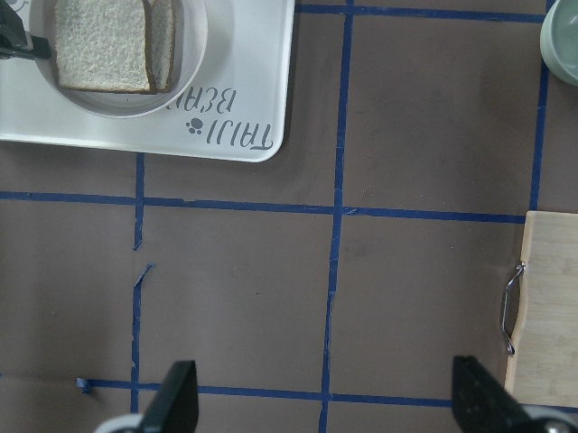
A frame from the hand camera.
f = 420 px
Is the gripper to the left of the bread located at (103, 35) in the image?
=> No.
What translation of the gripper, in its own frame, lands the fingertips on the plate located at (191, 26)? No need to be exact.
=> Left by 13 centimeters, up by 25 centimeters, forward by 35 centimeters.
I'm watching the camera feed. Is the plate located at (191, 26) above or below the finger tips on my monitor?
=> Above.
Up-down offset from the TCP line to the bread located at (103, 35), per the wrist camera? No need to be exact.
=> Up by 22 centimeters.
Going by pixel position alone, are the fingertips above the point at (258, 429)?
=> Yes.
